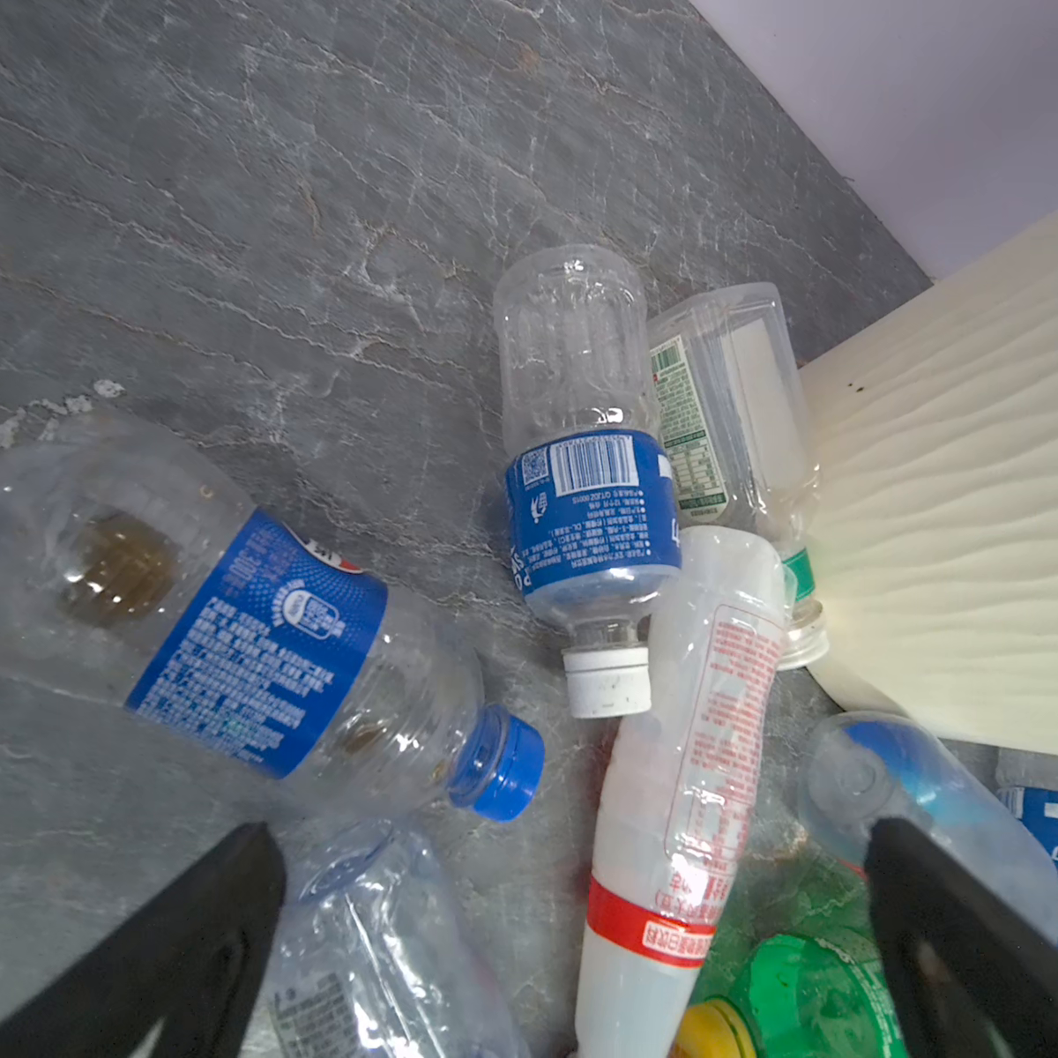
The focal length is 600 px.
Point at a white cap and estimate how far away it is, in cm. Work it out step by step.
Pixel: (606, 674)
Endpoints: (567, 685), (649, 680)
Size in the image = √((649 − 567)² + (685 − 680)²) = 82 px
Real size ≈ 2.9 cm
Depth = focal length × real size ÷ size in the image = 600 × 2.9 ÷ 82 = 21.2 cm
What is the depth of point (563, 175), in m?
0.306
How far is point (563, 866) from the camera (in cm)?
23.2
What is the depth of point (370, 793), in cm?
16.0
